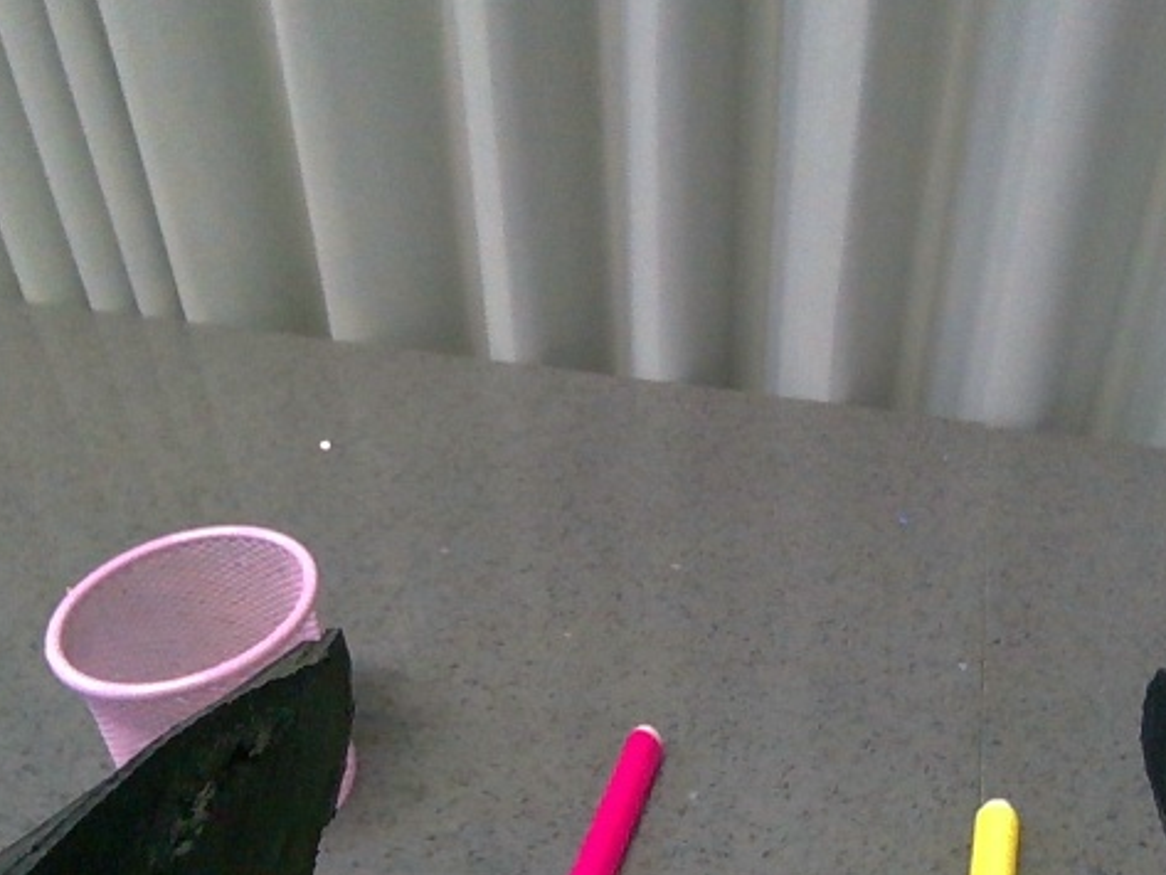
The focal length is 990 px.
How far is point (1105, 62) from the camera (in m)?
0.541
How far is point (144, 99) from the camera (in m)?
0.686
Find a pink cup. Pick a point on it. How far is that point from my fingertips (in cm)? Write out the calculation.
Where the fingertips would meet: pixel (747, 686), depth: about 10.0 cm
Pink cup: pixel (186, 614), depth: about 38.5 cm
Forward = object depth - fingertip depth = 38.5 - 10.0 = 28.5 cm
Right of the fingertips: about -19.9 cm
Down from the fingertips: about 3.7 cm
Total distance = sqrt(forward^2 + right^2 + down^2) = sqrt(28.5^2 + (-19.9)^2 + 3.7^2) = 35.0 cm
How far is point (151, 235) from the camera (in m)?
0.767
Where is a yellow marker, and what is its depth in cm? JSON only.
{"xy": [997, 834], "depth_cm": 36.1}
